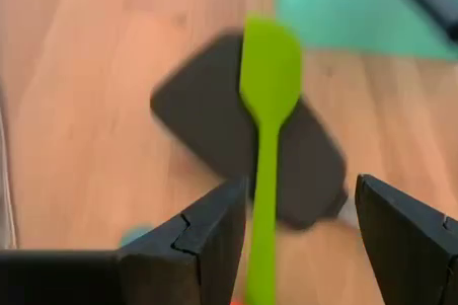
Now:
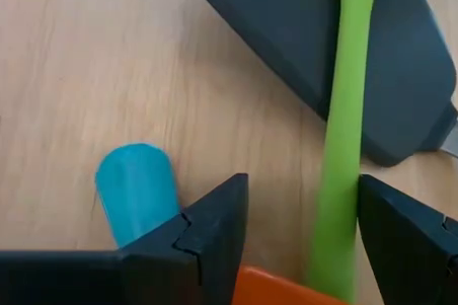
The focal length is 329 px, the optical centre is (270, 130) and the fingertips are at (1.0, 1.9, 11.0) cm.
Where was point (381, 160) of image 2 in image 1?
[295, 224]
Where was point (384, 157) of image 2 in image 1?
[297, 222]
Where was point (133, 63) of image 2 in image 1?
[139, 179]
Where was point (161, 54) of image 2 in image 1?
[156, 173]
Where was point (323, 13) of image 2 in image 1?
[249, 142]
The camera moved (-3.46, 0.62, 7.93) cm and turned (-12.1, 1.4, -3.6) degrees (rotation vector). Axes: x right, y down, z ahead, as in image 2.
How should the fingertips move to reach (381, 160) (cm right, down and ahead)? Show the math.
Same point in image 1: (295, 224)
Lens distortion: small
With the camera's turn undone = (295, 224) rotated by (12.1, -1.4, 3.6) degrees = (283, 153)
Disparity in x = 283 - 381 = -98 px
Pixels from centre = 283 - 270 = 13 px
Depth = (focal length * move right - pixels from centre * move ahead) / disparity = (329 * (-3.46) - 13 * 7.93) / (-98) = (-1138.34 - 103.09) / (-98) = -1241.43 / (-98) = 12.7 cm
Right of the camera = (x - centre x) * depth / focal length = (381 - 270) * 12.7 / 329 = 4.3 cm
Down from the camera = (y - centre y) * depth / focal length = (160 - 130) * 12.7 / 329 = 1.2 cm
Offset = (right, down, depth) - fingertips = (4.3, 1.2, 12.7) - (1.0, 1.9, 11.0) = (3.3, -0.7, 1.7) cm
Between the fingers? no
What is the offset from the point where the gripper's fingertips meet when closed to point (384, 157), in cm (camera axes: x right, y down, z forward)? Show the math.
Same point in image 1: (297, 222)
Lens distortion: small
With the camera's turn undone = (297, 222) rotated by (12.1, -1.4, 3.6) degrees = (285, 151)
Disparity in x = 285 - 384 = -99 px
Pixels from centre = 285 - 270 = 15 px
Depth = (focal length * move right - pixels from centre * move ahead) / disparity = (329 * (-3.46) - 15 * 7.93) / (-99) = (-1138.34 - 118.95) / (-99) = -1257.29 / (-99) = 12.7 cm
Right of the camera = (x - centre x) * depth / focal length = (384 - 270) * 12.7 / 329 = 4.4 cm
Down from the camera = (y - centre y) * depth / focal length = (157 - 130) * 12.7 / 329 = 1.0 cm
Offset = (right, down, depth) - fingertips = (4.4, 1.0, 12.7) - (1.0, 1.9, 11.0) = (3.4, -0.9, 1.7) cm
Between the fingers? no
